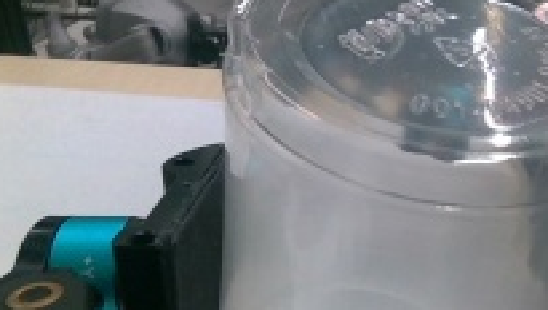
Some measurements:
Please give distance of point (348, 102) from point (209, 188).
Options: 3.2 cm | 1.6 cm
3.2 cm
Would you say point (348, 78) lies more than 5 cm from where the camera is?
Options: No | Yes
Yes
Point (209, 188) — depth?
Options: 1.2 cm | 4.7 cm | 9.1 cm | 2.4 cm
9.1 cm
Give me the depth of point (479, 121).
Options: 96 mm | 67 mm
67 mm
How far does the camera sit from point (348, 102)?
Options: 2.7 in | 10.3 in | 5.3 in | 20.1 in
2.7 in
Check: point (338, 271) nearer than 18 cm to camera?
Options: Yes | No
Yes
